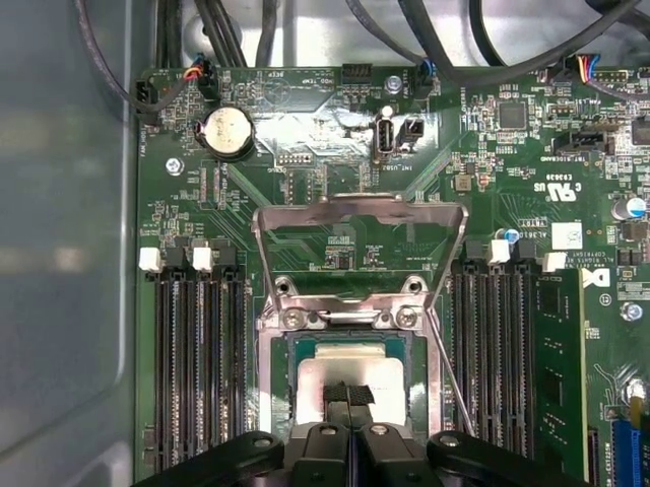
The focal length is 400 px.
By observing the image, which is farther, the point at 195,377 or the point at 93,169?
the point at 195,377

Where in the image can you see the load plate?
(362, 207)

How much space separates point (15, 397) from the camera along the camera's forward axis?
0.108 m

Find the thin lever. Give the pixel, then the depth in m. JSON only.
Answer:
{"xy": [454, 380], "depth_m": 0.165}

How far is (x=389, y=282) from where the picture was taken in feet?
0.563

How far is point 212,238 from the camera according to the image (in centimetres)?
17.2

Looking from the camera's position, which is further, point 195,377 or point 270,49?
point 270,49

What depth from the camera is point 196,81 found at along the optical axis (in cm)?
17.5

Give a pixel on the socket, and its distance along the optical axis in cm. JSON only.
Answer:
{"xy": [273, 395], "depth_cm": 16.8}

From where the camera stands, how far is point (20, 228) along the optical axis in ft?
0.358

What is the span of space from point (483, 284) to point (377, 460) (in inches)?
3.82

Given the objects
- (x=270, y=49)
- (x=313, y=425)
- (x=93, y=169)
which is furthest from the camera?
(x=270, y=49)

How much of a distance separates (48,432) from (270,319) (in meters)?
0.082

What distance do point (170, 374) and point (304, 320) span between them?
61 mm

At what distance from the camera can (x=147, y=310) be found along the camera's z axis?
0.553 ft

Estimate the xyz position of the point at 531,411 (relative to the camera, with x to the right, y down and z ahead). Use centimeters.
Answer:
(8.6, 6.8, 16.5)

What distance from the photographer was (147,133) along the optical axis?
0.571 ft

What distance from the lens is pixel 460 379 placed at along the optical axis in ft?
0.551

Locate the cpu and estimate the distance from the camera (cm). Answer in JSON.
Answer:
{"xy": [350, 367], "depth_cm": 16.2}

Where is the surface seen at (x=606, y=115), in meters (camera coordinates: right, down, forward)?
(0.124, -0.059, 0.175)

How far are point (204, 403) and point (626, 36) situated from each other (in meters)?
0.256
